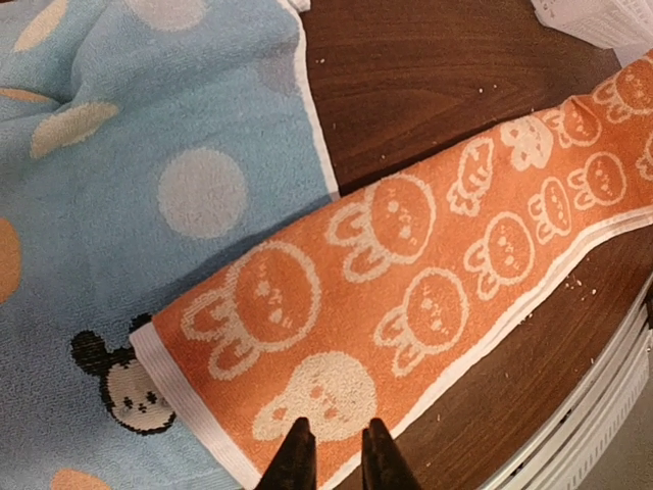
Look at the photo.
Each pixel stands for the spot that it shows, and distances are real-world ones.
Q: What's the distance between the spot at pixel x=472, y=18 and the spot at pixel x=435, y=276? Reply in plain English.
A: That's roughly 24.0 cm.
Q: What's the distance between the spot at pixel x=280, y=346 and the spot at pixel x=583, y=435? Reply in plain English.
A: That's roughly 32.5 cm.
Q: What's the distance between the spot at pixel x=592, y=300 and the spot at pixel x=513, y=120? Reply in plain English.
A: That's roughly 18.6 cm.
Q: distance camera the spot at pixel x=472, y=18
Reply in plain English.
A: About 24.2 cm.
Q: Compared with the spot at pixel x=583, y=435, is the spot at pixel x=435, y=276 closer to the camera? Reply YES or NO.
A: YES
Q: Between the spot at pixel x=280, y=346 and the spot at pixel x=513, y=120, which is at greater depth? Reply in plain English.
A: It's the spot at pixel x=513, y=120.
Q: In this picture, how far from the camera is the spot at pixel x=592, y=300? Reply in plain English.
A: Around 26.4 cm.
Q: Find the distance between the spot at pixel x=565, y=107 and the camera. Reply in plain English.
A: The camera is 26.1 cm from the spot at pixel x=565, y=107.
